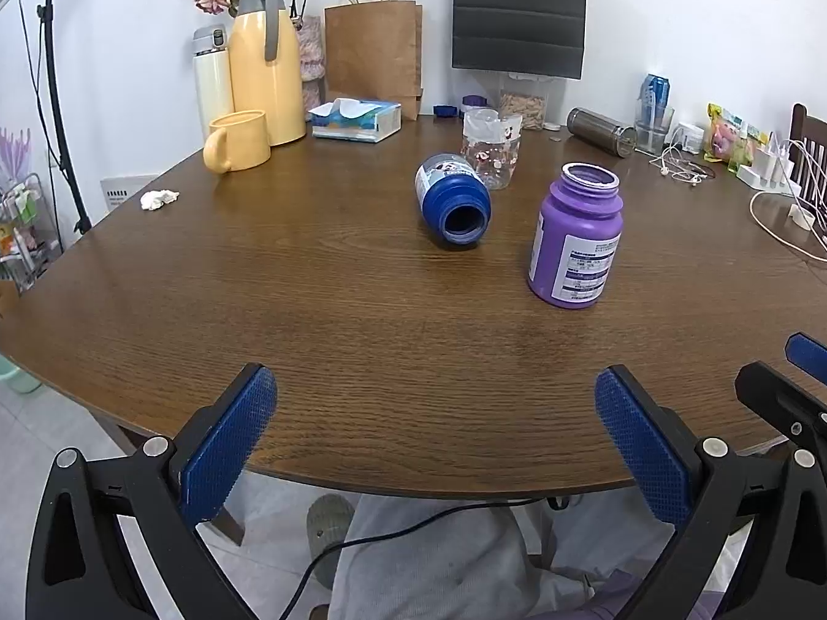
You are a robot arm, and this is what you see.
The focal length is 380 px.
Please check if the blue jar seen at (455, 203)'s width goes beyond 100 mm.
no

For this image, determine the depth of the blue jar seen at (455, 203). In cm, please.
around 32.2 cm

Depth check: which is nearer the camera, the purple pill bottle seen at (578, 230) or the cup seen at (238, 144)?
the purple pill bottle

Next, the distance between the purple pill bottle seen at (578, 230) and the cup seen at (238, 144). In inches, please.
around 19.8 in

